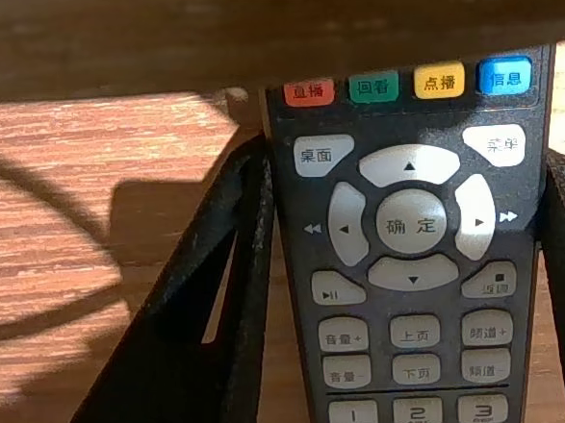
Of pixel x=280, y=299 and pixel x=462, y=265, the one with the larger depth is pixel x=280, y=299.
The image puts pixel x=353, y=175 at a depth of 0.123m.
Pixel x=462, y=265 and pixel x=465, y=119 sit about 0.031m from each other.
Measured point to point, pixel x=433, y=162 and pixel x=419, y=116 are 0.010m apart.
The z-distance from the camera to pixel x=419, y=116 is 0.116m.
From where the picture was taken, pixel x=433, y=162 is about 0.119m away.
